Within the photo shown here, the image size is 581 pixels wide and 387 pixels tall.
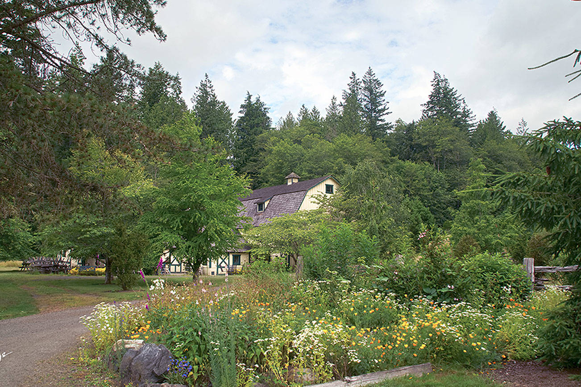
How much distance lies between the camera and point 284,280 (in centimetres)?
940

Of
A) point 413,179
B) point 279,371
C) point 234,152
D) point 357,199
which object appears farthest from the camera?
point 234,152

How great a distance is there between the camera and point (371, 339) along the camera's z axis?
5.96 m

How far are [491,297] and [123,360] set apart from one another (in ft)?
25.2

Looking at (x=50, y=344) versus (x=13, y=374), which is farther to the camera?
(x=50, y=344)

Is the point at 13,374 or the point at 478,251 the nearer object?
the point at 13,374

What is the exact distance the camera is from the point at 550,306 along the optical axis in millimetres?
8195

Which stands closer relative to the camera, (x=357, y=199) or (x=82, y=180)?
(x=82, y=180)

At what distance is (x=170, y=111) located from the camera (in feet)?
154

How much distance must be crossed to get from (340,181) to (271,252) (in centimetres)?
1277

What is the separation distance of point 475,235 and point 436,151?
2566cm

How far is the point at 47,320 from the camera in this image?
1070 centimetres

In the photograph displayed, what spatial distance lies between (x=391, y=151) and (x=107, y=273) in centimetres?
4316

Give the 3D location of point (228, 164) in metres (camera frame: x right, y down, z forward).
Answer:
(-3.10, -1.47, 20.42)

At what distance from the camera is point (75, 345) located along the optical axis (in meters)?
7.51

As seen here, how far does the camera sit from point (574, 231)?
214 inches

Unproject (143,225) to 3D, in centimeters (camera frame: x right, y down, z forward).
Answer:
(-704, 155, 1956)

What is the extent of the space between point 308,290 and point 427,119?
55.7 metres

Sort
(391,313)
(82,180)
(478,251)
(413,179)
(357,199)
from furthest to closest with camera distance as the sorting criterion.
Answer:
(413,179)
(357,199)
(478,251)
(82,180)
(391,313)

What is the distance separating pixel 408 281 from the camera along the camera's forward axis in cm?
901

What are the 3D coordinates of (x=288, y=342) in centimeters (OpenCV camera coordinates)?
(-3, 214, 586)

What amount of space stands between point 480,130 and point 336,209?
44818 millimetres

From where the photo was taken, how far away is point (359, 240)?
35.7ft
